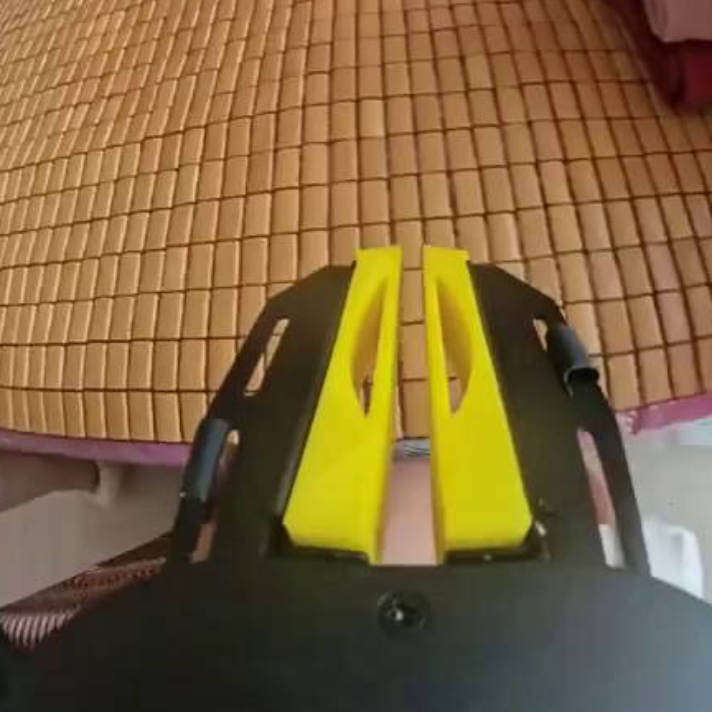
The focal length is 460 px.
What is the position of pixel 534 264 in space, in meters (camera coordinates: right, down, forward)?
(0.134, -0.065, 0.324)

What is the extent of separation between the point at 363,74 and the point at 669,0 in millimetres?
284

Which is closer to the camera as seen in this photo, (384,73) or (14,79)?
(384,73)

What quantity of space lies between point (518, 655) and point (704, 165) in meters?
0.42

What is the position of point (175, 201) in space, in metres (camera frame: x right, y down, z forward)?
(-0.168, -0.133, 0.390)

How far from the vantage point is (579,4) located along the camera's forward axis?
342 mm

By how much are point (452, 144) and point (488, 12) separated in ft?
0.56

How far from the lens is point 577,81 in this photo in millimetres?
332

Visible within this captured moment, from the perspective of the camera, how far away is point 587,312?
1.021ft

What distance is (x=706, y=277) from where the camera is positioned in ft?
0.96

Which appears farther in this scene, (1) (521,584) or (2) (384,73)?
(2) (384,73)

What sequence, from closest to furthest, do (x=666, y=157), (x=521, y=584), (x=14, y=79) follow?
(x=521, y=584)
(x=666, y=157)
(x=14, y=79)

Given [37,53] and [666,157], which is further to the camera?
[37,53]

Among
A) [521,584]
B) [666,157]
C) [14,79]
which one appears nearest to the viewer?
[521,584]

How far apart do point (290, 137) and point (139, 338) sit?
21.9 centimetres

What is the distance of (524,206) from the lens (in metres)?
0.33

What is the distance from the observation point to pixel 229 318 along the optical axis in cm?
36.3

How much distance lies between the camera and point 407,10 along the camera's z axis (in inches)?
14.94

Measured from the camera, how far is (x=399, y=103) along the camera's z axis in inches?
14.23

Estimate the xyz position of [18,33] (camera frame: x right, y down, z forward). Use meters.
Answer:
(-0.567, -0.466, 0.508)

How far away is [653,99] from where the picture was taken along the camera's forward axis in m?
0.32

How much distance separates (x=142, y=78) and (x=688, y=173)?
572 millimetres

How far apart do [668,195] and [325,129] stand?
30.5 centimetres
